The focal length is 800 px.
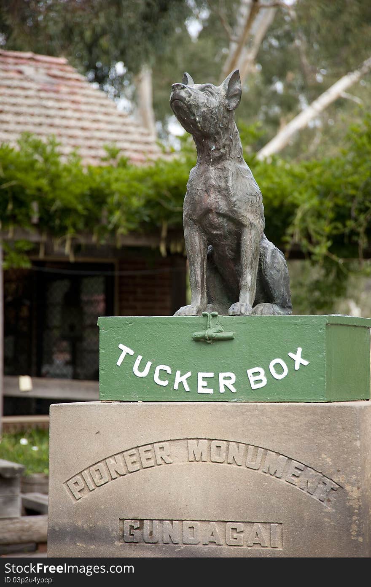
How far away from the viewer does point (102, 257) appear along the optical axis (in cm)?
1078

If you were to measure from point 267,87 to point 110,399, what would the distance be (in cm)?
2256

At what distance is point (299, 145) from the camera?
83.1ft

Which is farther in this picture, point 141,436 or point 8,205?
point 8,205

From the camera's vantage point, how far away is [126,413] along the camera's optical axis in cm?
371

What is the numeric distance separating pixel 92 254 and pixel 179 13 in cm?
598

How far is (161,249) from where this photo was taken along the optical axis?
8.53 meters

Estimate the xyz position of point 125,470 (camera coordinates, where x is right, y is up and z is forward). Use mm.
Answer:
(-280, -820, 3699)

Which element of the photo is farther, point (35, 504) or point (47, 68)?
point (47, 68)

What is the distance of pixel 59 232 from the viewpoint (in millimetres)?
8156

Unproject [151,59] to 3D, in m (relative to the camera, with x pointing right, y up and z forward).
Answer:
(-0.67, 4.54, 15.52)

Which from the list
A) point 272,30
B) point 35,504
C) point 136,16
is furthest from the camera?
point 272,30

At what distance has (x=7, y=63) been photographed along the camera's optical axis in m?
11.1

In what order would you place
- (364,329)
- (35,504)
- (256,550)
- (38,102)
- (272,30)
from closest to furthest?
(256,550)
(364,329)
(35,504)
(38,102)
(272,30)

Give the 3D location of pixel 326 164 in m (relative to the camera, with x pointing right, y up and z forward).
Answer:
(1.42, 1.30, 8.09)

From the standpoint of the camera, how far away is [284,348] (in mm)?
3609

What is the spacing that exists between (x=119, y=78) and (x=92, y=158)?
6.81 metres

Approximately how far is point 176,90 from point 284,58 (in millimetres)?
20275

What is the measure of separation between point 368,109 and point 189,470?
58.6 ft

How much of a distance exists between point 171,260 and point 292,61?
13.9 m

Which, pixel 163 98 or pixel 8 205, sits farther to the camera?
pixel 163 98

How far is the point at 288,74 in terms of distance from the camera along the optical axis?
77.8ft

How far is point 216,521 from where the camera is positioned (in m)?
3.60
